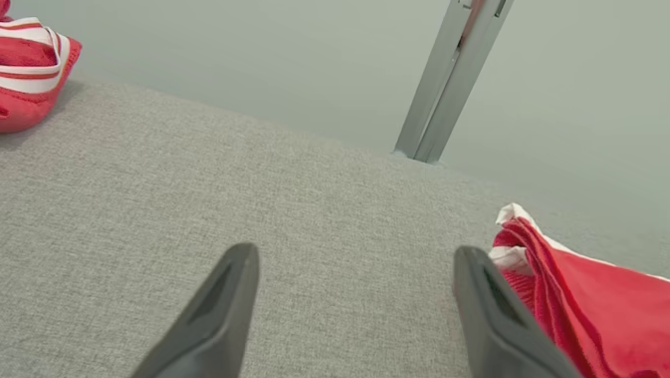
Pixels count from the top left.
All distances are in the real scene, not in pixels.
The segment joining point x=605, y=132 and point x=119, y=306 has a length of 753 mm.
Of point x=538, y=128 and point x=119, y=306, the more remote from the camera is point x=538, y=128.
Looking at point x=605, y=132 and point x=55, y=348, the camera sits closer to point x=55, y=348.
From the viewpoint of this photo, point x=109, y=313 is 208 mm away.
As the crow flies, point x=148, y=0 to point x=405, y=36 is 348 mm.
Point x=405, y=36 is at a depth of 684 mm.
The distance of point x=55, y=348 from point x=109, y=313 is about 25 mm.
